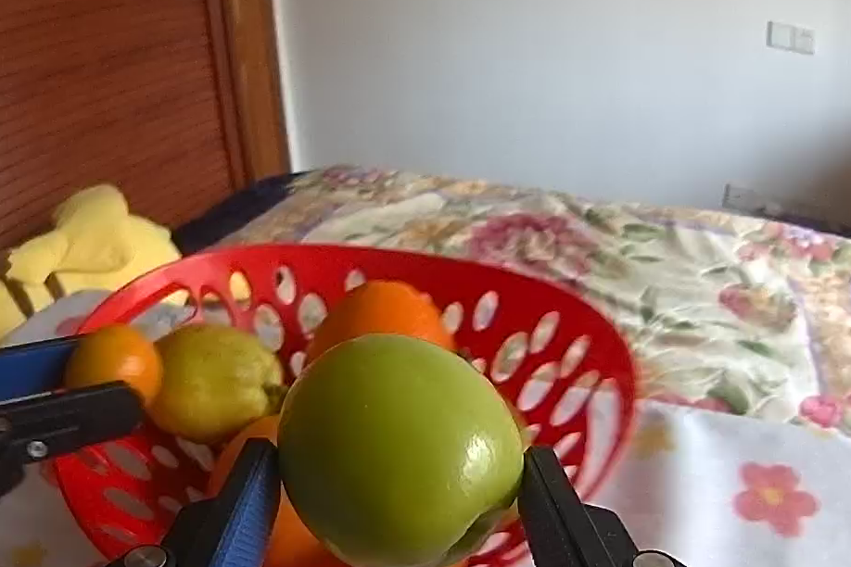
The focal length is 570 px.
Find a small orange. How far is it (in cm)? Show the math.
Pixel: (384, 306)
Opposite edges: (321, 322), (440, 313)
Apparent span = sqrt((440 - 321)**2 + (322 - 313)**2) = 119 px
True span ~ 5.7 cm
Depth = focal length * true span / apparent span = 570 * 5.7 / 119 = 27.3 cm
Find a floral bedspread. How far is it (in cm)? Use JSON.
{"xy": [739, 314], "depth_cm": 86.1}
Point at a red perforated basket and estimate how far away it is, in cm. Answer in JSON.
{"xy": [539, 339], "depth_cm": 27.5}
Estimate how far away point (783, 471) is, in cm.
26.2
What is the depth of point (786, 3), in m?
1.330
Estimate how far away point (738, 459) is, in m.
0.275
